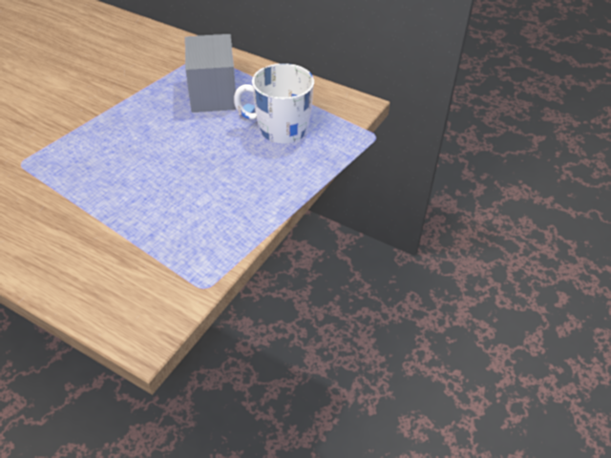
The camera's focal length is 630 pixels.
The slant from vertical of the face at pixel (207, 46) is 90 deg.
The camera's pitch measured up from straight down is 43 deg.
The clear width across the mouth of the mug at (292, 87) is 3.5 in.
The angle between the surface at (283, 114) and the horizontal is 87 deg.
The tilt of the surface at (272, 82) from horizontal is 87 deg.
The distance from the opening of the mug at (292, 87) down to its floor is 3.2 in.
